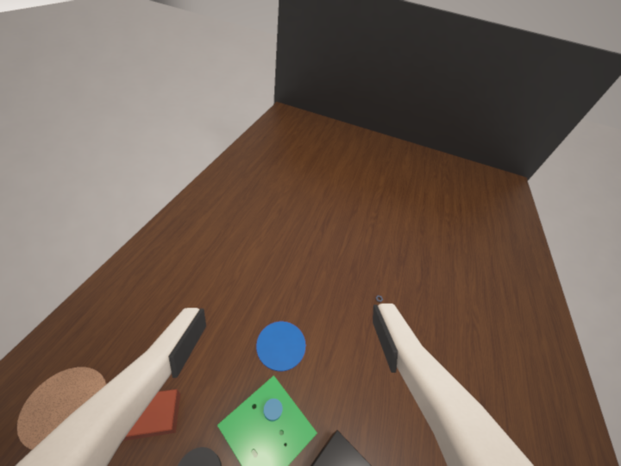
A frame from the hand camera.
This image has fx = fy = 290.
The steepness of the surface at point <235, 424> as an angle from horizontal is 0 deg.
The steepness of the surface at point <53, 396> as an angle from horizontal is 0 deg.
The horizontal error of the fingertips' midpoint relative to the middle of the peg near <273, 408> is 28mm.
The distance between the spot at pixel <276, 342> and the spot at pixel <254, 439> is 148mm.
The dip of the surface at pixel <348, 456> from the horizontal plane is 0 deg.
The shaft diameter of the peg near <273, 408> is 26mm.
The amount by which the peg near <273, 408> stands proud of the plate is 12mm.
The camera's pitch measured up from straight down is 42 deg.
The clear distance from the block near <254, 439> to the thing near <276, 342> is 16mm.
